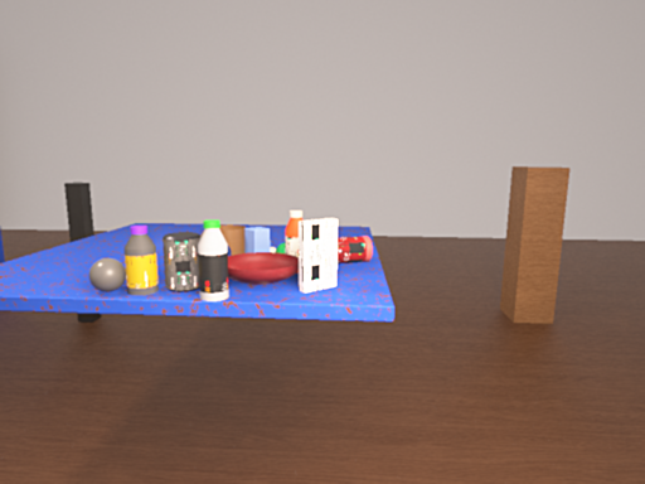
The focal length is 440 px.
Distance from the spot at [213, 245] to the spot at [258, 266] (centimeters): 23.1
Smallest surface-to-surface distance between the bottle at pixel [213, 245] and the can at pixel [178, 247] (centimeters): 3.3
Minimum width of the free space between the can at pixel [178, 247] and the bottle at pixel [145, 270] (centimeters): 1.3
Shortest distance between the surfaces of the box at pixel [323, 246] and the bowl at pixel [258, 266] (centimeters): 2.6
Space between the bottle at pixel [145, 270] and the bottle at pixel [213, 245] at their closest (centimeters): 9.7
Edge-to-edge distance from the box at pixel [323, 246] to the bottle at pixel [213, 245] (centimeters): 13.8
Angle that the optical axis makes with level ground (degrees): 11
